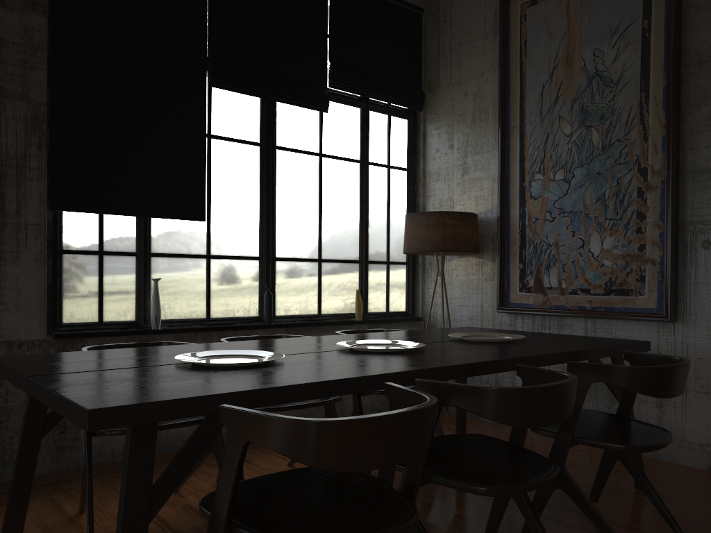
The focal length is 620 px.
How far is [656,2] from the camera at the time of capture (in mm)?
4830

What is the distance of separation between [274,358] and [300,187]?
319cm

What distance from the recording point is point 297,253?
5880 millimetres

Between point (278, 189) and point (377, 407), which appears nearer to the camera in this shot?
point (278, 189)

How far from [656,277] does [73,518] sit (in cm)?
443

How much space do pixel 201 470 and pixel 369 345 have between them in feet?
5.65

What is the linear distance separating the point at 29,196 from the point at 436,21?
4564 mm

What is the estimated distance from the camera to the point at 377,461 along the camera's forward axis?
1900mm

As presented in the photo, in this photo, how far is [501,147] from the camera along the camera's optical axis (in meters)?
5.89

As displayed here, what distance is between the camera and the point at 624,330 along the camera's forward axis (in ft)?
16.7

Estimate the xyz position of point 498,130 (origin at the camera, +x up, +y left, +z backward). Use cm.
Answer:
(149, -137, -591)

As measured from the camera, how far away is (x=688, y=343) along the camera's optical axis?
4705 millimetres

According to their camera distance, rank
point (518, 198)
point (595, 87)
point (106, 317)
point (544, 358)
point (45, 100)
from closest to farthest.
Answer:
1. point (544, 358)
2. point (45, 100)
3. point (106, 317)
4. point (595, 87)
5. point (518, 198)

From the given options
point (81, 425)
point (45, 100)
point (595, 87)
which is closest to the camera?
point (81, 425)

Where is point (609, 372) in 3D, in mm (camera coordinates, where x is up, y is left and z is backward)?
(-432, -1279, -3093)

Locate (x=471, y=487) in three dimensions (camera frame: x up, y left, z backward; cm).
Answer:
(-81, -47, -247)

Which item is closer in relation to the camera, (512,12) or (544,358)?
(544,358)

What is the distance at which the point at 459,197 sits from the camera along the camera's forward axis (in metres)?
6.45

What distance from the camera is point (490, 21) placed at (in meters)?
6.14

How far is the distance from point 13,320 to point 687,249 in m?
4.95

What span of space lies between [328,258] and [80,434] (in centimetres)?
273

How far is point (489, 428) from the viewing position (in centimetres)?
587
